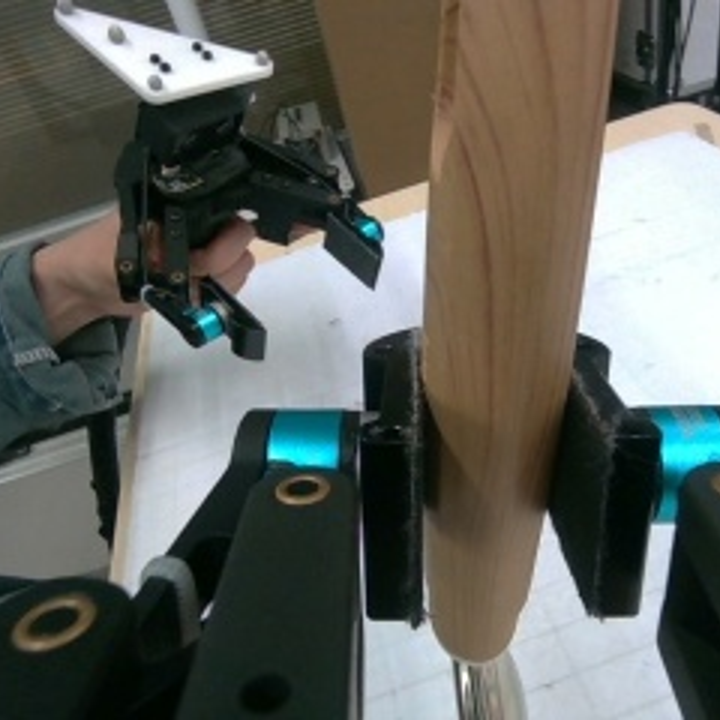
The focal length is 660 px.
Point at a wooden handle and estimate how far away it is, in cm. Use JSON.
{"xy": [526, 49], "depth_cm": 6.6}
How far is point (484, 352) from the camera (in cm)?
8.3
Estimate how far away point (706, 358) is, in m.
0.369
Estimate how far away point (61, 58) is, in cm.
223.9
